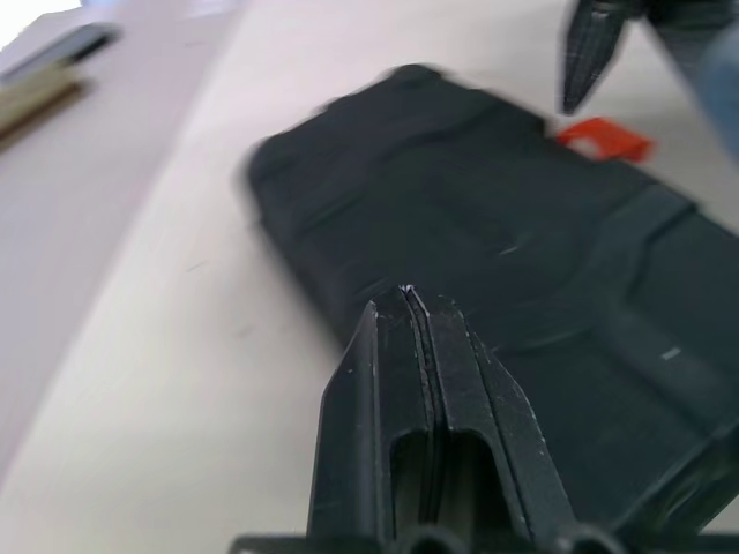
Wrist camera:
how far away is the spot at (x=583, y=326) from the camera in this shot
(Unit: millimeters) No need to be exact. 140 mm
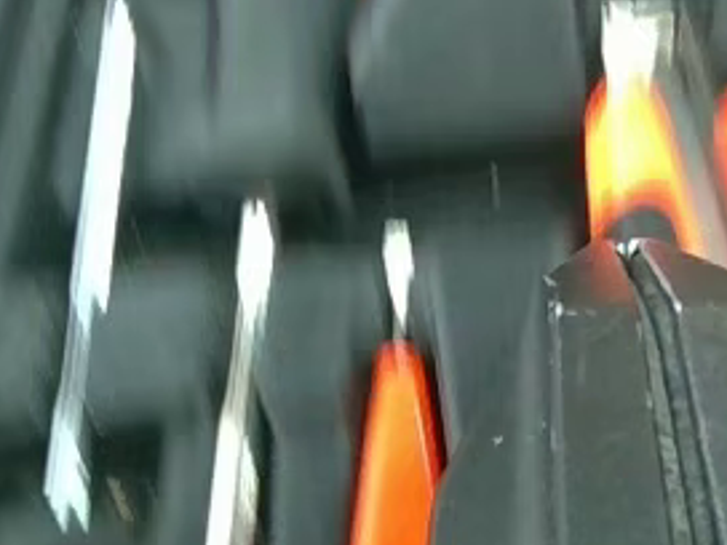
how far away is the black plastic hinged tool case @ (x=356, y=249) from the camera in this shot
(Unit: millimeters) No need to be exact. 150 mm
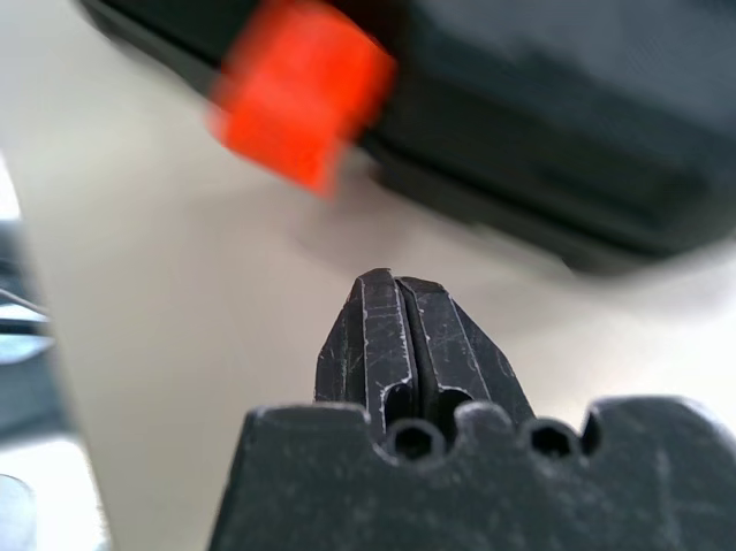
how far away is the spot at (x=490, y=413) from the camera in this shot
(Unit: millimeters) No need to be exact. 55 mm
